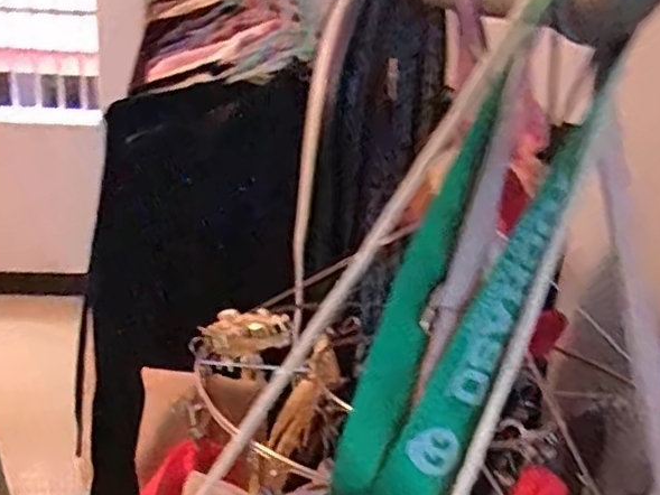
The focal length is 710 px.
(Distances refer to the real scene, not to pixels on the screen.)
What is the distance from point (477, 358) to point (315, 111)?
0.347m

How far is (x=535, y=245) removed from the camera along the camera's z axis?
0.309m

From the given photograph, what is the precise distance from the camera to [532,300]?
307 mm

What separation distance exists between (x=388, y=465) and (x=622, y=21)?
0.200 m

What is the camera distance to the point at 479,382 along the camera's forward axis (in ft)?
1.009

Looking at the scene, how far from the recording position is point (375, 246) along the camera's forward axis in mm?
330

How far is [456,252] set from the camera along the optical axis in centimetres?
31.0

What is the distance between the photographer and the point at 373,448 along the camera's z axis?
1.043ft

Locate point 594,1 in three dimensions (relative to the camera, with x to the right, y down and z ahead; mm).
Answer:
(98, -91, 284)

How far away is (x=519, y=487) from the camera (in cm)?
46.8

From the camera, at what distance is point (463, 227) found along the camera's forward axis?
31.0cm

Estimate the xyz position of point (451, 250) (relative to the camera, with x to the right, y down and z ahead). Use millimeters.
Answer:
(52, 2, 314)

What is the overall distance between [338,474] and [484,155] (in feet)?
0.513

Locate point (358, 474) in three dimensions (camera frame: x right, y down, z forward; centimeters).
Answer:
(1.3, 10.4, 31.9)

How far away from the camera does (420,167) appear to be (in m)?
0.324
